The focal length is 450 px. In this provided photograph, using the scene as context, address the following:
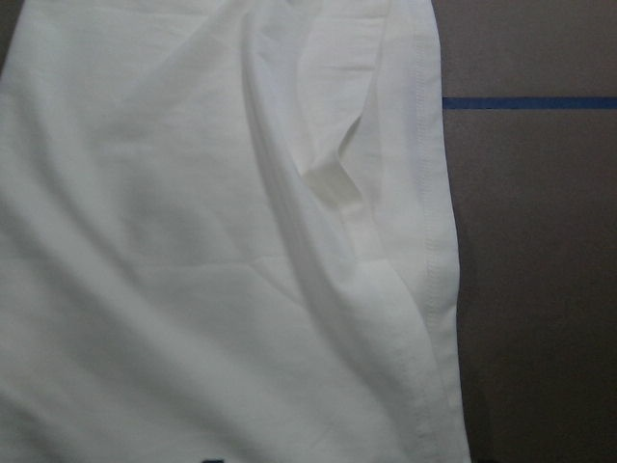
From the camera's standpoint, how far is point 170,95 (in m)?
0.337

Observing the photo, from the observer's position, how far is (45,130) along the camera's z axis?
326mm

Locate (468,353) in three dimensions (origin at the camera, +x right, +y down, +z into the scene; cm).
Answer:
(9.4, 7.3, 26.4)

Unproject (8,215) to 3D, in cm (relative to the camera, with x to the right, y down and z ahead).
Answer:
(-20.5, -1.0, 30.2)

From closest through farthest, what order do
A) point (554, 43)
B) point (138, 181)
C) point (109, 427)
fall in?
point (109, 427), point (138, 181), point (554, 43)

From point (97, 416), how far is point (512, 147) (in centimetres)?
31.4

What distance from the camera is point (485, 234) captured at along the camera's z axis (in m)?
0.289

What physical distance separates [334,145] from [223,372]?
0.159 meters

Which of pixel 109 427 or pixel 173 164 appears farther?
pixel 173 164

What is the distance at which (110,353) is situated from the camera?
265mm

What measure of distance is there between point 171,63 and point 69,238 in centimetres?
15.6

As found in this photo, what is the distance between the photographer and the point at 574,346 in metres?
0.260

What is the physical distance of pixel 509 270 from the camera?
10.98 inches

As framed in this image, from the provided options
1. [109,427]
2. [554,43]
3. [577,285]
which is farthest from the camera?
[554,43]

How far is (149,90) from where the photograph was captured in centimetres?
34.1

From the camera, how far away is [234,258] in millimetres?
290

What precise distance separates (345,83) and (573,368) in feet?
0.788

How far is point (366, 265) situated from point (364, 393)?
7.4cm

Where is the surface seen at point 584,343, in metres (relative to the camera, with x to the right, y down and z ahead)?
(0.161, 0.067, 0.260)

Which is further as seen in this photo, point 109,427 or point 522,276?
point 522,276

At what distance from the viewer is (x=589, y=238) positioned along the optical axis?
0.929ft
